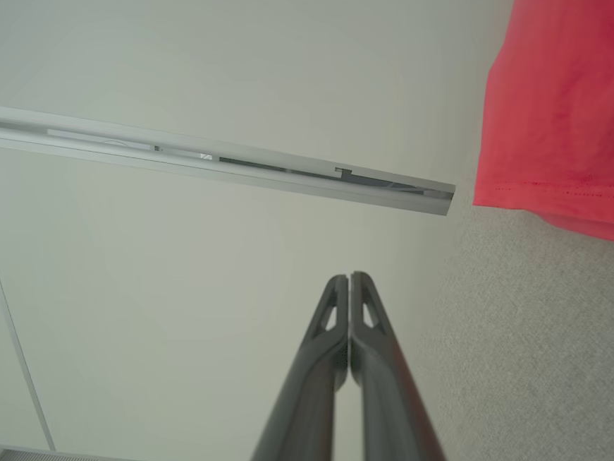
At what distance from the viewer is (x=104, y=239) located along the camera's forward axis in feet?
2.771

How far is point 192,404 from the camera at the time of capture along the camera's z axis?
1008 mm

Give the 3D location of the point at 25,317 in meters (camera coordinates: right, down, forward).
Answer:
(-0.720, 0.224, 0.947)

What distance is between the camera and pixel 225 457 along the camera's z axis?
3.527 ft

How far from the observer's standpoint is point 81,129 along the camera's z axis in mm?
759

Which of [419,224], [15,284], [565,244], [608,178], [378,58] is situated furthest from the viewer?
[15,284]

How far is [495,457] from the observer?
21.7 centimetres

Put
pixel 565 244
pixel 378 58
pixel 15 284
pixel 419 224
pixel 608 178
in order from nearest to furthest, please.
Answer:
pixel 608 178 → pixel 565 244 → pixel 378 58 → pixel 419 224 → pixel 15 284

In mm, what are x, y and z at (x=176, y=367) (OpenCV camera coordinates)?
(-351, 370, 962)

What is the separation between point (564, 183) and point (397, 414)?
0.153 metres

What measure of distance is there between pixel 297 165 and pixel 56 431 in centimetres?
112.4

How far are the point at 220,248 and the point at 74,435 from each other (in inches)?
32.71

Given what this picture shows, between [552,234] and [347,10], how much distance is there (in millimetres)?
577

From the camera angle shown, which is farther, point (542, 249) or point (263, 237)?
point (263, 237)

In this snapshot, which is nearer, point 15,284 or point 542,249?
point 542,249

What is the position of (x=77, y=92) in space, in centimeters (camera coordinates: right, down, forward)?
(-43.8, -26.4, 72.8)

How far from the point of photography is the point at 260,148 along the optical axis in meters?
0.732

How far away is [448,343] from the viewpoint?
0.314 meters

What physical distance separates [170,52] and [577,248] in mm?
725

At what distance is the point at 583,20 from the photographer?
141mm

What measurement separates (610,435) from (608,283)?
0.240 feet

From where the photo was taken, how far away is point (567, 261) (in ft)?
0.607

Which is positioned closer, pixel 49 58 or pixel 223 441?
pixel 49 58
